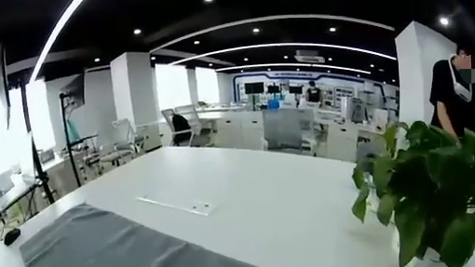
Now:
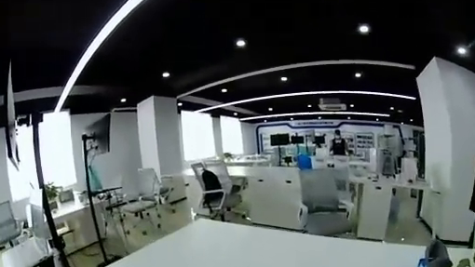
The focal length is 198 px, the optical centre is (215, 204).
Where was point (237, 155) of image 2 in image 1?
[211, 104]
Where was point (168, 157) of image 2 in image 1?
[142, 110]
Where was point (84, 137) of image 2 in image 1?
[61, 95]
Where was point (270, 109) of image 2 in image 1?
[246, 59]
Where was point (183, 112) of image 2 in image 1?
[156, 65]
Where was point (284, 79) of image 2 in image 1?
[257, 31]
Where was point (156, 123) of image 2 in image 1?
[130, 78]
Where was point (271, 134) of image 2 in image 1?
[246, 82]
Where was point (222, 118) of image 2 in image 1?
[197, 69]
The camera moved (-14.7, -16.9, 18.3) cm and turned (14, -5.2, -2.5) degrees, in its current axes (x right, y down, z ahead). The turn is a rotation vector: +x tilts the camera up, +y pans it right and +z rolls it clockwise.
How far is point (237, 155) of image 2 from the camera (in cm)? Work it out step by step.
In image 1: (211, 104)
Lens distortion: too large to triangulate
Depth by eye ≈ 578.4 cm
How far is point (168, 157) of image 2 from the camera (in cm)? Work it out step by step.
In image 1: (142, 110)
Lens distortion: too large to triangulate
Depth by eye ≈ 446.9 cm
